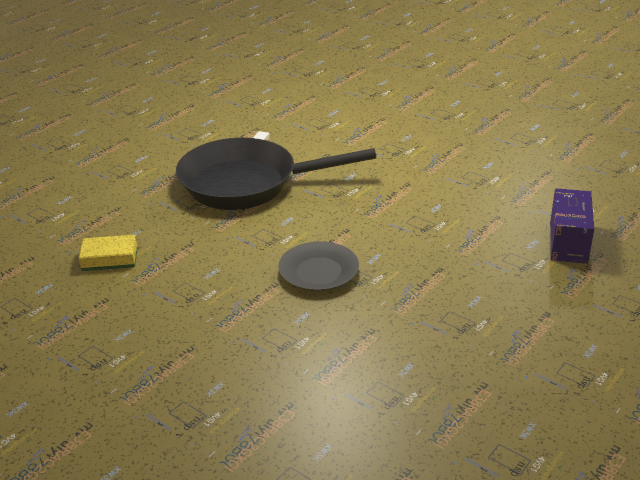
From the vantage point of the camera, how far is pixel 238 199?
171.7 centimetres

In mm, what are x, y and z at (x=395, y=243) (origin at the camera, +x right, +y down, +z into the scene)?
(140, 6, 1643)

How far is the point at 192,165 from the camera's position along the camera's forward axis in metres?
1.854

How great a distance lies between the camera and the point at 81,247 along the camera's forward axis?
160.6 cm

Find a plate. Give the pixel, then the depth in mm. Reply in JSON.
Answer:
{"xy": [318, 265], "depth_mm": 1587}

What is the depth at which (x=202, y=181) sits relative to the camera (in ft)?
6.026

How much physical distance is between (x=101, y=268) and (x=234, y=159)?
43.3 centimetres

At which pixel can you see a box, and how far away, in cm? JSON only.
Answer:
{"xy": [571, 226], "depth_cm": 154.0}

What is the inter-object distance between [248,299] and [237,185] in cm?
37.2

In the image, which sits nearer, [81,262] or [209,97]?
[81,262]

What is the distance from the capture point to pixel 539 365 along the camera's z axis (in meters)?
1.367

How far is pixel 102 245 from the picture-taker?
5.280 ft

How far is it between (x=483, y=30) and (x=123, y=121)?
3.417 ft

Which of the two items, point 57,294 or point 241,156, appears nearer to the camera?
point 57,294

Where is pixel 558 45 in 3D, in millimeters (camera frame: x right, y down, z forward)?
(637, -519, 2374)

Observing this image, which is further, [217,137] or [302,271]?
[217,137]

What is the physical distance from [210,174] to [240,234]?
9.14 inches

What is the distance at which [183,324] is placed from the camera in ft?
4.821

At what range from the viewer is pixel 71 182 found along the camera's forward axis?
185.6 centimetres
